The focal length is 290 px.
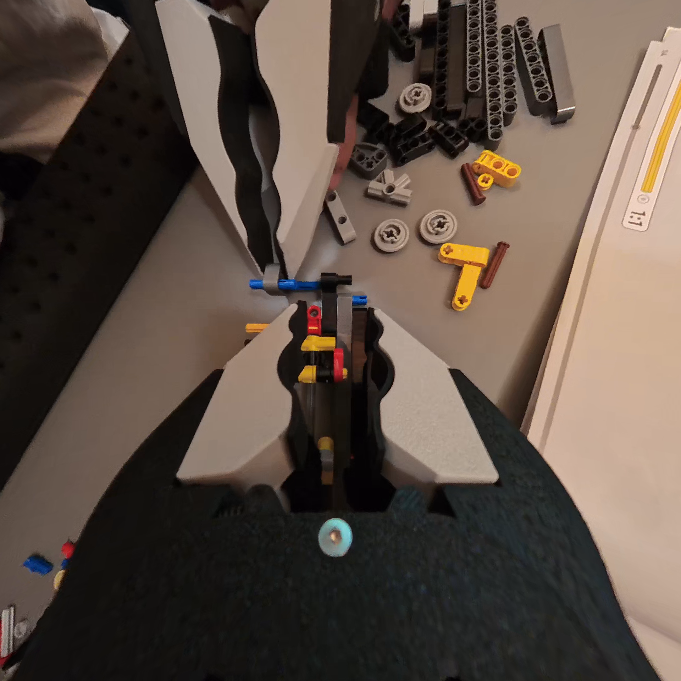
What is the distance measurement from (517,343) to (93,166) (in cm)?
27.8

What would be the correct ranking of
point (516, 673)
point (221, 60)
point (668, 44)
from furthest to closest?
point (668, 44)
point (221, 60)
point (516, 673)

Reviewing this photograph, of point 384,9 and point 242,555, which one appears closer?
point 242,555

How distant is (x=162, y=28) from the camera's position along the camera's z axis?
10.2 cm

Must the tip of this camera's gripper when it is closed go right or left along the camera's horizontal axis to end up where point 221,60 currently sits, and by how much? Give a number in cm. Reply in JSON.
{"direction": "left", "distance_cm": 4.1}

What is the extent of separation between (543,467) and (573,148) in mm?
168

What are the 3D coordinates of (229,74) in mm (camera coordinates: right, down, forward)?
(-40, -97, 104)

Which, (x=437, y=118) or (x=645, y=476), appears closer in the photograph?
(x=645, y=476)

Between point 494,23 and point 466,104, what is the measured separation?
4.7 centimetres

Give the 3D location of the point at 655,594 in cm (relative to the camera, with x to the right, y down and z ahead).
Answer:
(11.1, 8.9, 10.1)

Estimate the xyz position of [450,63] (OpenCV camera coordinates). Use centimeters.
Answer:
(6.1, -15.4, 15.8)

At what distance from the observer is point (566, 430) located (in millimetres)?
115

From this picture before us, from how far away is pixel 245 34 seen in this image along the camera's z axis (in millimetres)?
106

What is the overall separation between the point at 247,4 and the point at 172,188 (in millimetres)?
115

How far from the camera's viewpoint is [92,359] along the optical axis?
0.188 metres

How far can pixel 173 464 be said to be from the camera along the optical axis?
0.065 metres

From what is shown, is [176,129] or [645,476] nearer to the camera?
[645,476]

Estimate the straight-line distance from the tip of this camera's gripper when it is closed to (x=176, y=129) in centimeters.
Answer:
16.1

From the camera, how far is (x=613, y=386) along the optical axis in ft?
0.386

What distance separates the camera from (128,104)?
0.620ft

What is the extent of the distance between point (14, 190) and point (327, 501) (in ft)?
0.952

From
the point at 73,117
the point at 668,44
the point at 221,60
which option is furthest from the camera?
the point at 73,117

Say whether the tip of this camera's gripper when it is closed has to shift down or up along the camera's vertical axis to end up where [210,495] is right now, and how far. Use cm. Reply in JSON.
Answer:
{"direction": "down", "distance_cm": 4.7}

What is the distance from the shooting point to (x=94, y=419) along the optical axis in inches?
7.10

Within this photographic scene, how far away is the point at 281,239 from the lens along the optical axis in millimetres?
128

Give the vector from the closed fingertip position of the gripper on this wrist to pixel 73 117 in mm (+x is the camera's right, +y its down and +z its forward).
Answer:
(-201, -154, 64)

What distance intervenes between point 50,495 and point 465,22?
0.375 m
